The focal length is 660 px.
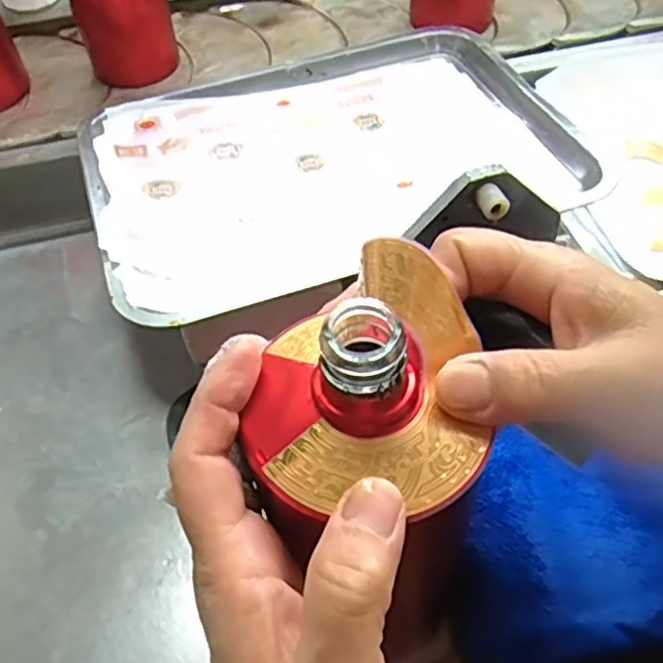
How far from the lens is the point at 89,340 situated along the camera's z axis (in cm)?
47.0

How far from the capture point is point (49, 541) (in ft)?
1.238

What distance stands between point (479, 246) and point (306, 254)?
0.780 feet

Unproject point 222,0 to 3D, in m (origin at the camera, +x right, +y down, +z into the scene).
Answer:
(-0.118, -0.357, 0.718)

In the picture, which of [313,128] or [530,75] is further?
[530,75]

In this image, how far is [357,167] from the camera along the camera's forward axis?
0.503 m

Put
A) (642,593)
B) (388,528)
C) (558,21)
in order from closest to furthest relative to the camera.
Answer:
(388,528) → (642,593) → (558,21)

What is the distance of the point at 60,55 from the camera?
2.149ft

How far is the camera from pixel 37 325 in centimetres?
48.6

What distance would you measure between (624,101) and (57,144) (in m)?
0.477

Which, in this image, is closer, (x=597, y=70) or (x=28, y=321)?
(x=28, y=321)

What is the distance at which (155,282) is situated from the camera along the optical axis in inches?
16.47

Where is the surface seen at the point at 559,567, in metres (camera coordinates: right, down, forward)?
(0.104, 0.108, 0.303)

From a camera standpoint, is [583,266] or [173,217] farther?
[173,217]

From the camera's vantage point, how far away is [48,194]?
0.566 meters

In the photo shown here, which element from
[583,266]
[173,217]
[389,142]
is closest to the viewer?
[583,266]

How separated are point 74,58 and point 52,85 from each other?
42 mm

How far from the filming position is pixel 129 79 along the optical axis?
0.625 metres

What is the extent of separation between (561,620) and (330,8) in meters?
0.617

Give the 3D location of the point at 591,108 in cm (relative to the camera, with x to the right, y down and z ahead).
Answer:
(22.1, -18.9, 56.4)

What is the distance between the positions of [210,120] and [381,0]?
282 millimetres

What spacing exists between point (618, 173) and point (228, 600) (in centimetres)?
47.7

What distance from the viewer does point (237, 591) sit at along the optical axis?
0.188 meters
